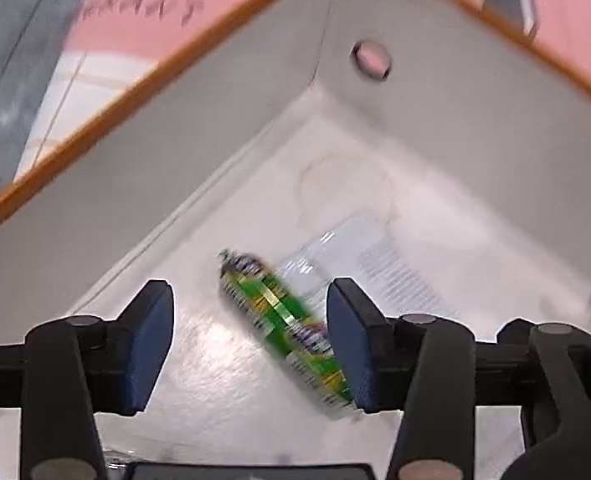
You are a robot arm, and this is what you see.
Input: The spot at pixel 102,96 is how far from the camera?
[A] 0.738m [B] 0.338m [C] 0.071m [D] 0.155m
Output: [B]
Input: What's the camera's distance to the spot at pixel 316,457?
[A] 0.062m [B] 0.130m [C] 0.271m [D] 0.030m
Output: [C]
Input: Where along the depth axis is the spot at pixel 230,299, counting from the camera?
[A] 0.459m [B] 0.297m
Output: [B]
Input: Calculate the distance from the spot at pixel 209,143 to the spot at pixel 274,108.
[A] 0.031m [B] 0.057m [C] 0.104m
Output: [B]
Input: how far away is the spot at pixel 131,380 from the camera in this shot
[A] 0.013m [B] 0.101m [C] 0.050m [D] 0.025m
Output: [B]
Input: Tell me if the spot at pixel 274,108 is nearer to the camera than 0.2m.
[A] Yes [B] No
Output: [B]
Input: Along the viewing direction, how far away is the spot at pixel 209,143?
[A] 0.702m [B] 0.450m [C] 0.289m
Output: [C]
Input: Please report the distance between the lens and the spot at pixel 17,339.
[A] 0.251m [B] 0.172m
Output: [A]
